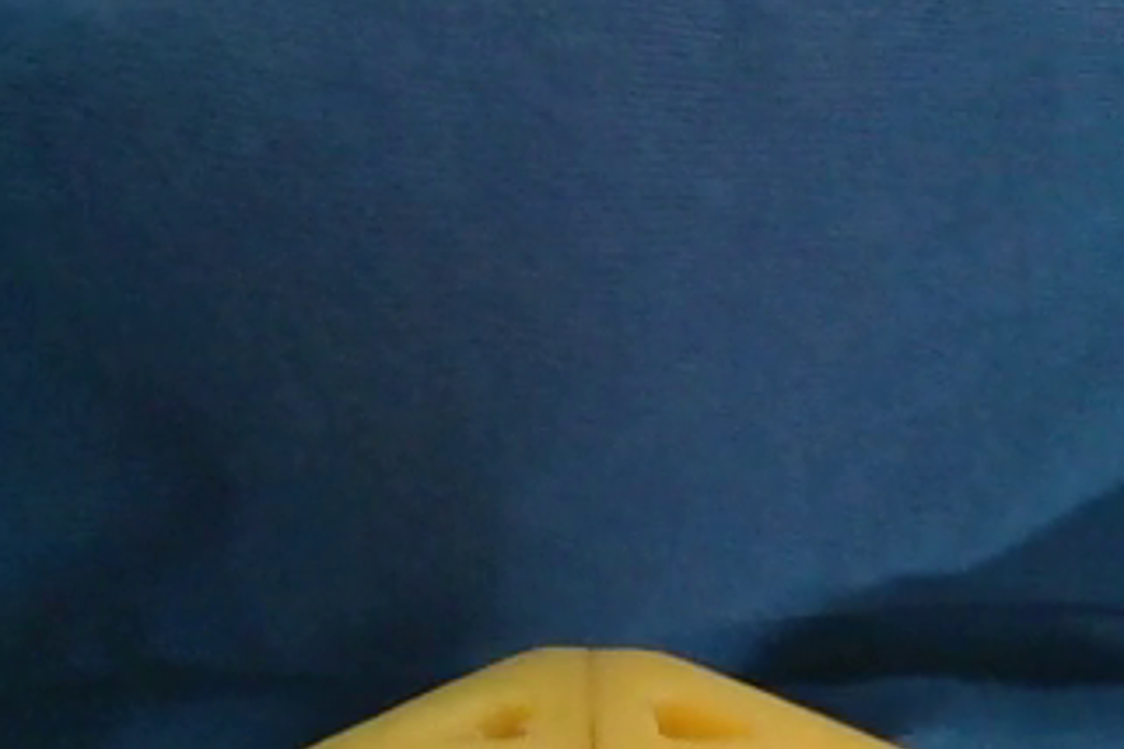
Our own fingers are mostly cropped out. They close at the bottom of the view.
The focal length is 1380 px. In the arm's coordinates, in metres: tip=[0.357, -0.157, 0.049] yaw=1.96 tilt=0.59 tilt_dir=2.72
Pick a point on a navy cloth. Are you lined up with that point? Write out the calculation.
Navy cloth: pixel (533, 239)
Going straight down, the gripper lands at: (468, 617)
Error right in the picture: about 0.005 m
Error up in the picture: about 0.031 m
Picture right, in the arm's axes = (cos(yaw), sin(yaw)) = (cos(1.96), sin(1.96)) = (-0.379, 0.925)
Picture up, in the arm's axes = (-sin(yaw), cos(yaw)) = (-0.925, -0.379)
Move = error right * picture right + error up * picture up = 0.005 * (-0.379, 0.925) + 0.031 * (-0.925, -0.379) = (-0.031, -0.007) m
Goal = tip + move = (0.357, -0.157) + (-0.031, -0.007) = (0.326, -0.164) m
Distance to move = sqrt((-0.031)^2 + (-0.007)^2) = 0.032 m
Lined up (within 0.02 m)? 0.032 >= 0.02, so no
